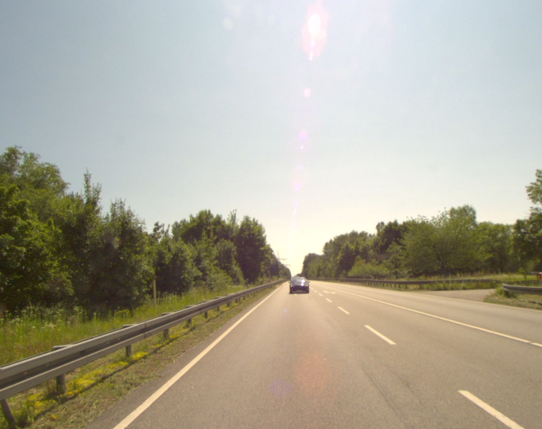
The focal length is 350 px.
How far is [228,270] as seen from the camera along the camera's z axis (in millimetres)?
36984

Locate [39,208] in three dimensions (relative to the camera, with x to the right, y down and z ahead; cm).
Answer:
(-1836, -26, 2972)

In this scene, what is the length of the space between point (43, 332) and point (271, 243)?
53.3 meters

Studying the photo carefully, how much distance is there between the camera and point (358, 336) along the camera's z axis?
885cm

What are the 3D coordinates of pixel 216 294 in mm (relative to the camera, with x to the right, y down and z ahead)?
(-3735, 5508, 24000)

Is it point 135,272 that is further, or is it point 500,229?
point 500,229

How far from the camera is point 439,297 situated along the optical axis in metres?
20.7

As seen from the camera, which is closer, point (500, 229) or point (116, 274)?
point (116, 274)

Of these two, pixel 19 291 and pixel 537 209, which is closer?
pixel 19 291

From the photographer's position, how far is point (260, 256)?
192 feet

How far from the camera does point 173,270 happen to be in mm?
21631

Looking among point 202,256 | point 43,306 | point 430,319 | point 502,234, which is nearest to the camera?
point 430,319

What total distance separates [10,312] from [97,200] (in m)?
6.76

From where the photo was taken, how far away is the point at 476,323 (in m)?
10.4

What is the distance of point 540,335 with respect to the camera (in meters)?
8.02

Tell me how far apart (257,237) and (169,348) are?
2012 inches

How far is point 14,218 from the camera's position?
57.0ft

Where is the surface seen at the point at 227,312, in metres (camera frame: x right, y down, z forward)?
(-1.87, 4.24, 14.88)

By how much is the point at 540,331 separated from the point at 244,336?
796 centimetres

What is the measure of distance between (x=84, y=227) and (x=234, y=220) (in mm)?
46705

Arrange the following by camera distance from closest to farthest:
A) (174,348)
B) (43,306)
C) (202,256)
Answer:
(174,348) → (43,306) → (202,256)

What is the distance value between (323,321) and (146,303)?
961cm

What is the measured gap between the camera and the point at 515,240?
49957 mm
